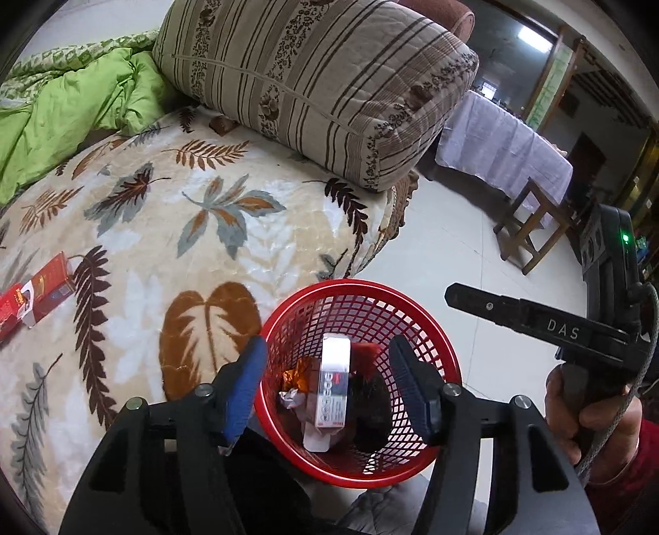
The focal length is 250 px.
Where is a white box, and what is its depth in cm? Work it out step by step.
Position in the image: (334, 383)
Opposite edges: (318, 381), (348, 383)
Size in pixels = sqrt((348 - 318)^2 + (383 - 381)^2) = 30 px
Actual size: about 3.1 cm
Depth = focal length * actual size / size in pixels = 250 * 3.1 / 30 = 25.8 cm
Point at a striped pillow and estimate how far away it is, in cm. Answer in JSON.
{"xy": [313, 82], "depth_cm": 32.5}
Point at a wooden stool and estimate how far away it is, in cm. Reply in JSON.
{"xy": [531, 226], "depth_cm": 113.3}
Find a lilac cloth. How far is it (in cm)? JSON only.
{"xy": [507, 144], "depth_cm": 122.1}
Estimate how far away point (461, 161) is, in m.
1.480
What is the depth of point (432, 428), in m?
0.065
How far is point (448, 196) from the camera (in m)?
1.584
